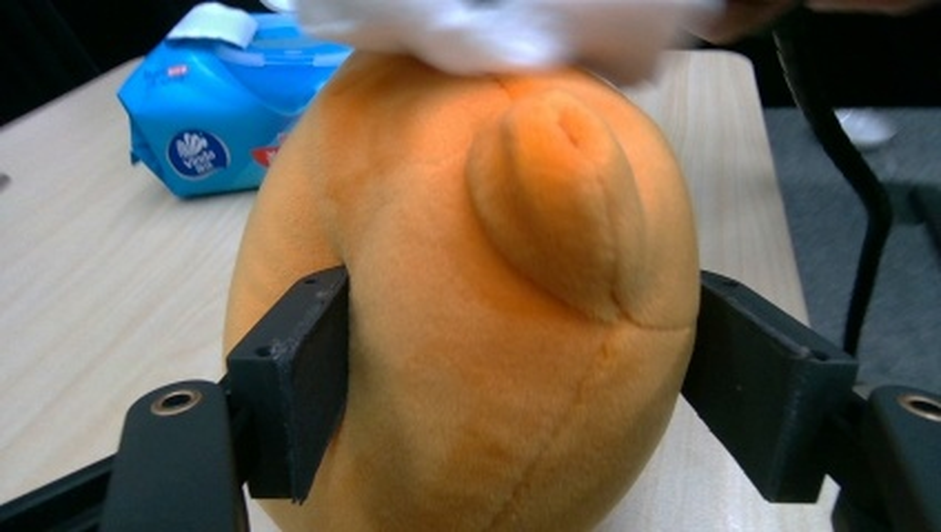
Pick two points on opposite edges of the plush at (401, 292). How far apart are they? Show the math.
Physical span ≈ 9.1 cm
Edges: (229, 292), (697, 292)
Span in the image = 697 - 229 = 468 px
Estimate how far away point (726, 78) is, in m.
0.33
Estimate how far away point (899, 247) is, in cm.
102.2
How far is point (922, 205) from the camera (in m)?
1.10
